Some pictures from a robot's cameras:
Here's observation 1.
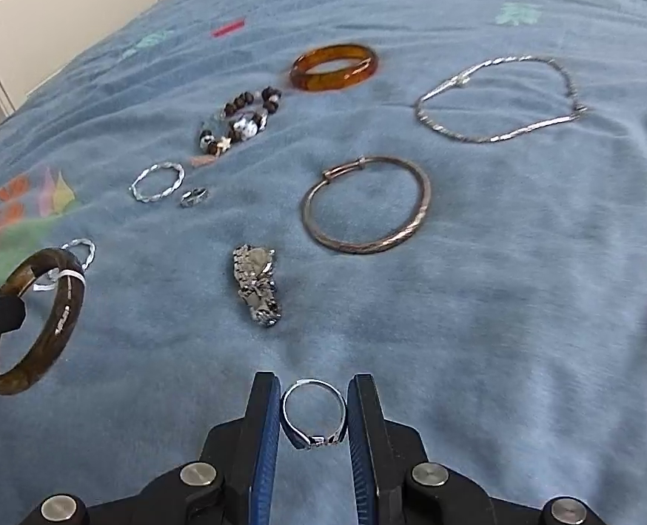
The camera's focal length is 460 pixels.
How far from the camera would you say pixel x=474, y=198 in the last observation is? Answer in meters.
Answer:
0.226 m
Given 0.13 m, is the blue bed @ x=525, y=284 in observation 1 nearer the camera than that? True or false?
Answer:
false
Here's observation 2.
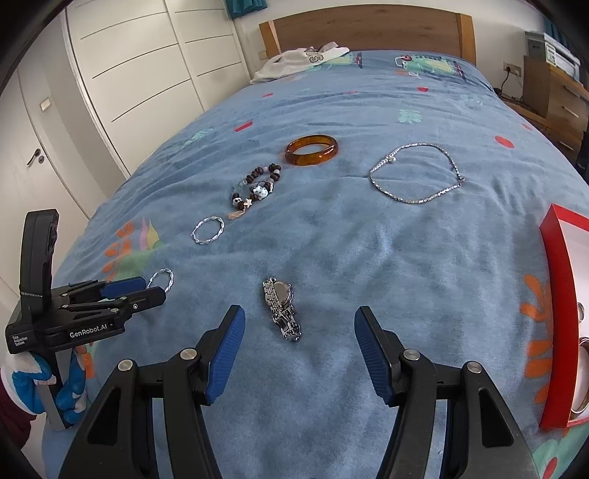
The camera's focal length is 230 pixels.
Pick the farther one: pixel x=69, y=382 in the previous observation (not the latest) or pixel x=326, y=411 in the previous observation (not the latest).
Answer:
pixel x=69, y=382 in the previous observation (not the latest)
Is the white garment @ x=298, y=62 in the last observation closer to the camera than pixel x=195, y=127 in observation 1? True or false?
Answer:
false
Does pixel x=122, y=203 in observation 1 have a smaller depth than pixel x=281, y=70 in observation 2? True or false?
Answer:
true
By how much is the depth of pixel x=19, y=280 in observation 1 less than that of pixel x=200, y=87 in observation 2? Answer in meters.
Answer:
0.944 m
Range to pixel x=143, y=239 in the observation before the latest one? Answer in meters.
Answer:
0.276 m
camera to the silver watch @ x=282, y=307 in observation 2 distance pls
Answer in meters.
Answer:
0.169 m
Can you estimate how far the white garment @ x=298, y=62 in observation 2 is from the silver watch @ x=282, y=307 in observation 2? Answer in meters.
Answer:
1.399 m
